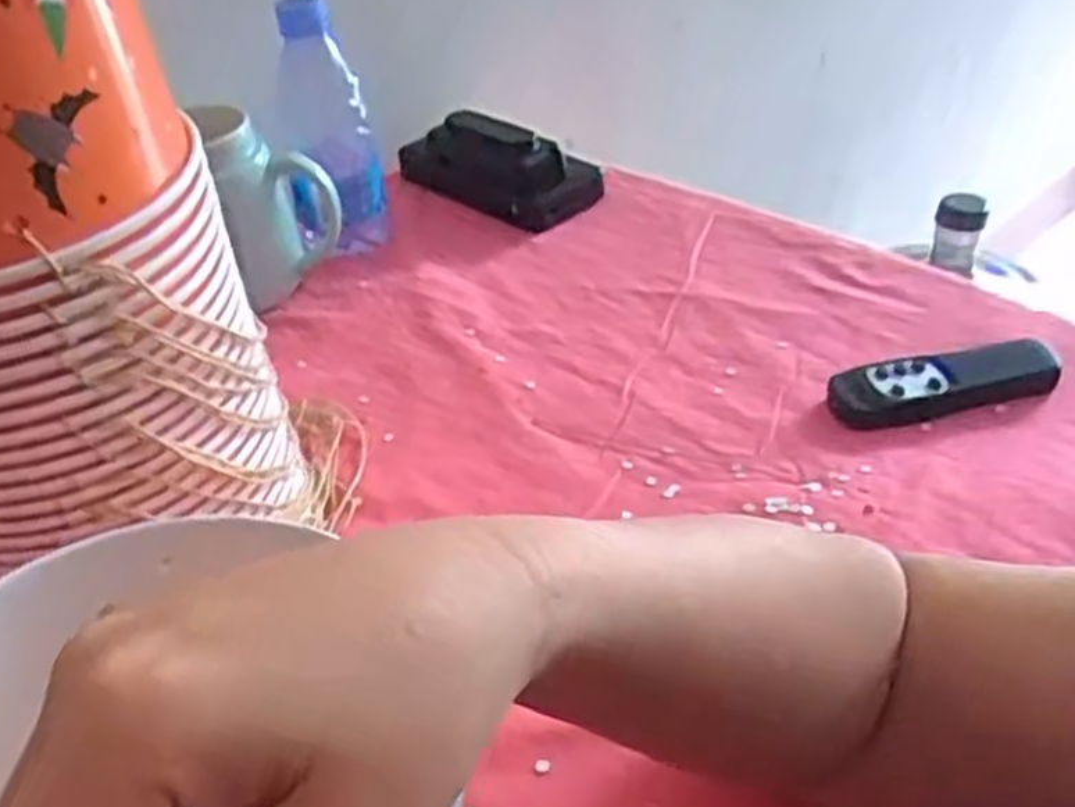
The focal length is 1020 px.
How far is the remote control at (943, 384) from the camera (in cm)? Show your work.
Edge pixels: (826, 403), (1061, 364)
True size parallel to the image plane ≈ 12.3 cm
Size in pixels = sqrt((1061 - 826)^2 + (403 - 364)^2) = 238 px
Depth = focal length * true size / size in pixels = 1020 * 12.3 / 238 = 52.7 cm
